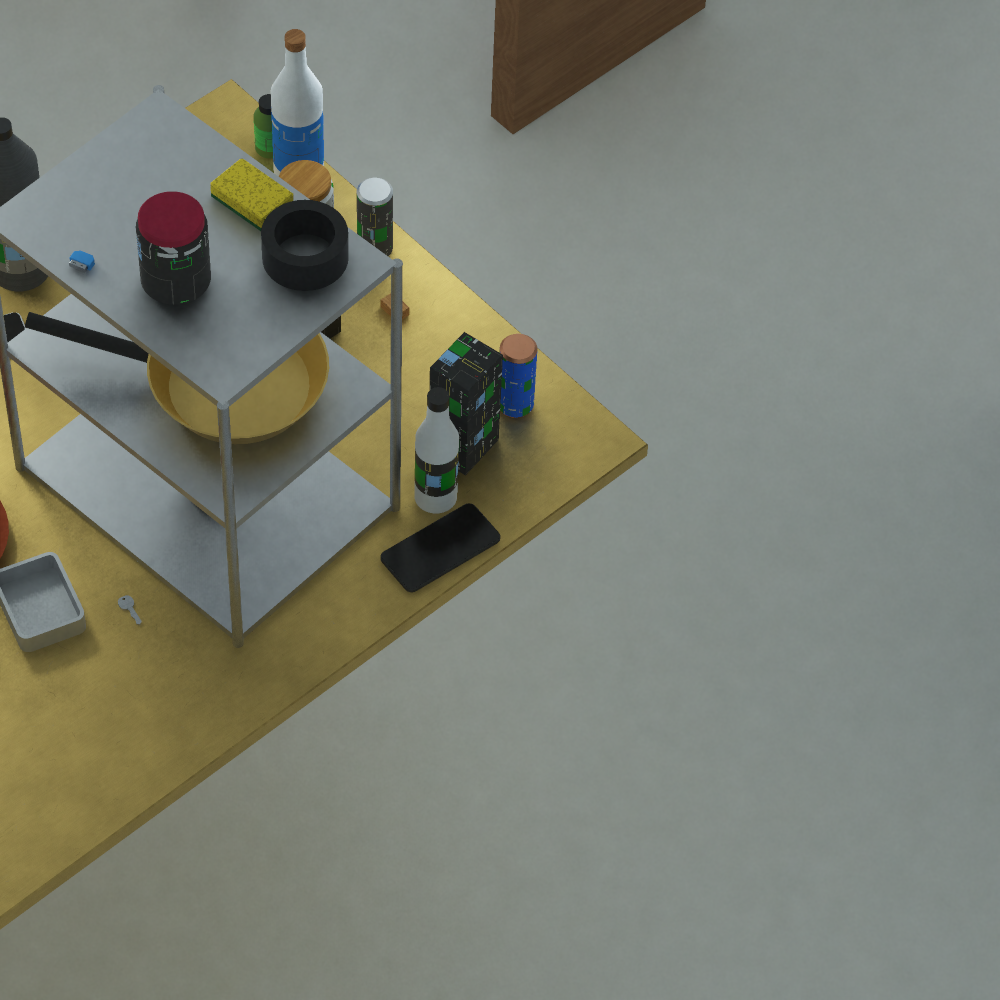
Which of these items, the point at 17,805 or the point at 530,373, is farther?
the point at 530,373

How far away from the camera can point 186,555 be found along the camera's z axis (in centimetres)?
446.9

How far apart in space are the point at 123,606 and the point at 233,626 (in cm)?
17.2

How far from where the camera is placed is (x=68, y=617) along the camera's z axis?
4416 millimetres

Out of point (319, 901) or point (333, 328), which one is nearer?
point (333, 328)

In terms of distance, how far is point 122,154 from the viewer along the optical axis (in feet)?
13.78

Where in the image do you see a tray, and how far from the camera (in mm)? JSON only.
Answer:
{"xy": [40, 602], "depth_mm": 4429}

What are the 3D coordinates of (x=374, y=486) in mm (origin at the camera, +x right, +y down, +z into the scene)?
(-176, -19, 4547)

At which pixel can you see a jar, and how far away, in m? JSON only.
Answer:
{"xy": [173, 248], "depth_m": 3.970}

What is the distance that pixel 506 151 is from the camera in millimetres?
6130

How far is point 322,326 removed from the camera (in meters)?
4.05

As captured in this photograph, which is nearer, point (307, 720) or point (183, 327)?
point (183, 327)

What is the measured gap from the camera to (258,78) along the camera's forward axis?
6.22 meters

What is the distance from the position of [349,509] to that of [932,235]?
1894mm

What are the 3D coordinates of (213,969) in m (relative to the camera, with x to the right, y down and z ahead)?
(-0.451, 0.739, 5.114)

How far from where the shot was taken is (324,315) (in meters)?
4.05

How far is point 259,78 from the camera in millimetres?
6219

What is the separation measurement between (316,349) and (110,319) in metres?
0.36

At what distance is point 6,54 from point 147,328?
2347mm
